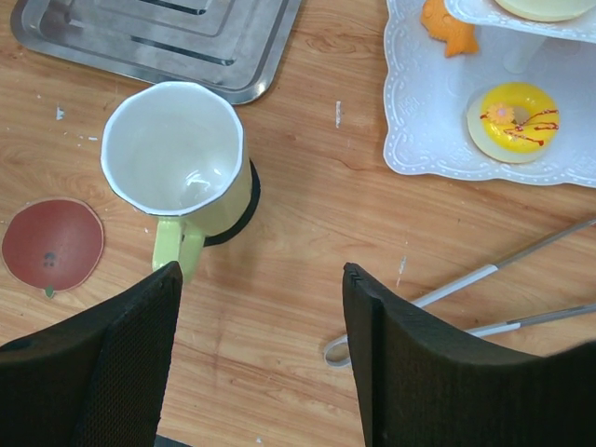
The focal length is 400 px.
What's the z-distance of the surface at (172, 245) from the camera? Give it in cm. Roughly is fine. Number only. 23
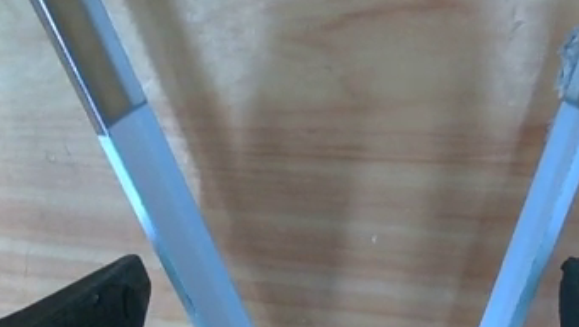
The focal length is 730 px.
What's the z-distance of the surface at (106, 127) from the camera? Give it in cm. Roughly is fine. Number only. 16
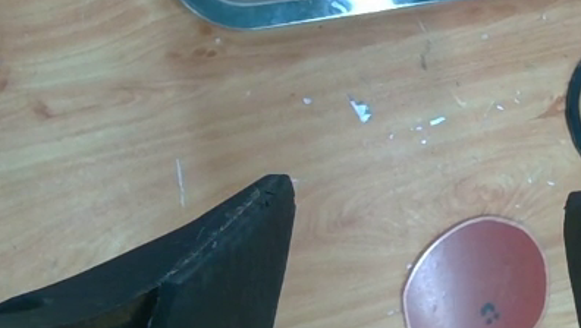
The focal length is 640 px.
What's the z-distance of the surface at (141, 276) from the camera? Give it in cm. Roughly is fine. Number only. 9
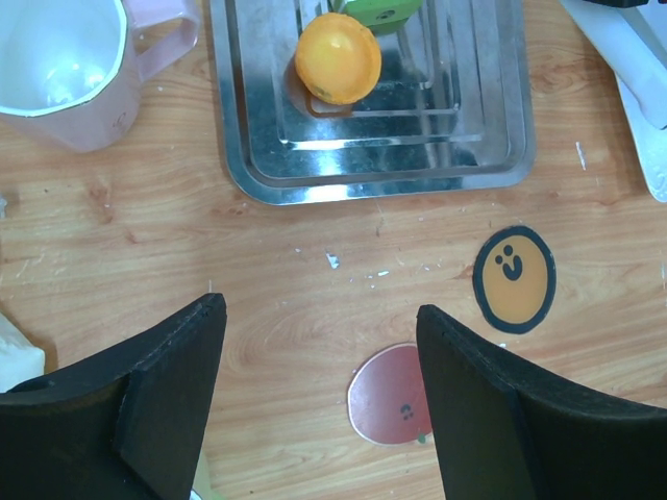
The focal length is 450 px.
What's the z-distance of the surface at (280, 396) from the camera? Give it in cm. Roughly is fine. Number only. 33
